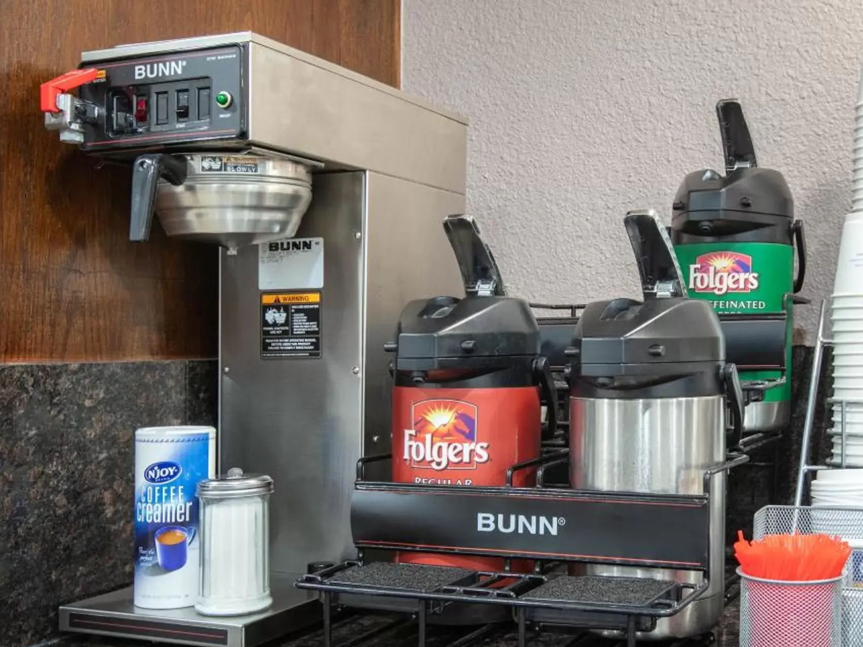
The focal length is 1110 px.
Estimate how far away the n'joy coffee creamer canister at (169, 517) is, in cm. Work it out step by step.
Edges: (175, 425), (174, 608)
Real size: about 20.8 cm
Size in pixels = sqrt((175 - 174)^2 + (608 - 425)^2) = 183 px
Distance = focal length * real size / size in pixels = 1110 * 20.8 / 183 = 126.2 cm
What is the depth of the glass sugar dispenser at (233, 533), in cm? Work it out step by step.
Edges: (234, 468), (232, 615)
Real size: about 16.3 cm
Size in pixels = sqrt((234 - 232)^2 + (615 - 468)^2) = 147 px
Distance = focal length * real size / size in pixels = 1110 * 16.3 / 147 = 123.1 cm
